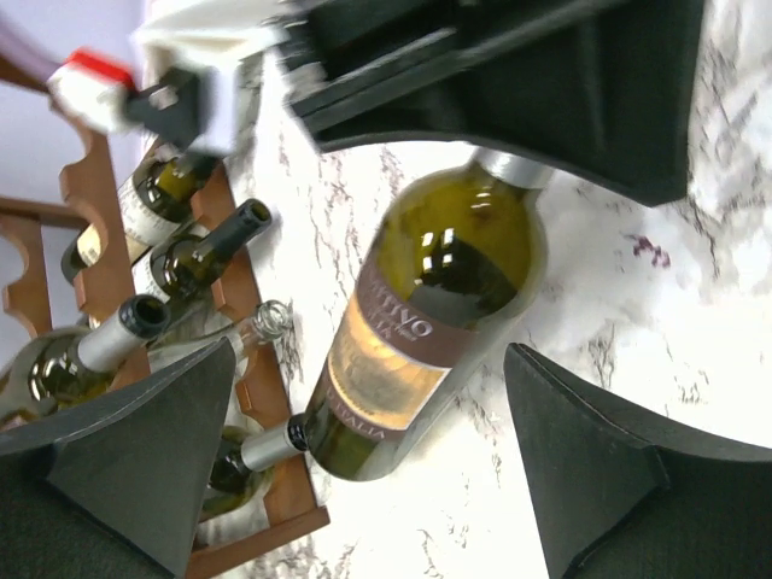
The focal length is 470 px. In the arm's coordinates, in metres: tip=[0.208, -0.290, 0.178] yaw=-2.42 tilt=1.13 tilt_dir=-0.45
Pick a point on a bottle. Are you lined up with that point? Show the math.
Bottle: pixel (422, 326)
Where the gripper would land if lowered straight down: (477, 353)
Gap right in the image ~ -0.012 m
Gap up in the image ~ 0.012 m
Image right, in the arm's axes = (cos(yaw), sin(yaw)) = (cos(-2.42), sin(-2.42)) = (-0.751, -0.661)
Image up, in the arm's axes = (-sin(yaw), cos(yaw)) = (0.661, -0.751)
Move = gap right * image right + gap up * image up = -0.012 * (-0.751, -0.661) + 0.012 * (0.661, -0.751) = (0.017, -0.001) m
Target = tip + move = (0.208, -0.290) + (0.017, -0.001) = (0.225, -0.291) m
Length of the move = sqrt(0.017**2 + (-0.001)**2) = 0.017 m
Lined up (within 0.02 m)? 0.017 < 0.02, so yes
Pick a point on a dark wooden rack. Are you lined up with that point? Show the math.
Dark wooden rack: pixel (97, 205)
Where the gripper would land if lowered straight down: (477, 353)
Gap right in the image ~ -0.310 m
Gap up in the image ~ 0.116 m
Image right, in the arm's axes = (cos(yaw), sin(yaw)) = (cos(-2.42), sin(-2.42)) = (-0.751, -0.661)
Image up, in the arm's axes = (-sin(yaw), cos(yaw)) = (0.661, -0.751)
Move = gap right * image right + gap up * image up = -0.310 * (-0.751, -0.661) + 0.116 * (0.661, -0.751) = (0.309, 0.118) m
Target = tip + move = (0.208, -0.290) + (0.309, 0.118) = (0.517, -0.172) m
Length of the move = sqrt(0.309**2 + 0.118**2) = 0.331 m
Lined up (within 0.02 m)? 0.331 >= 0.02, so no
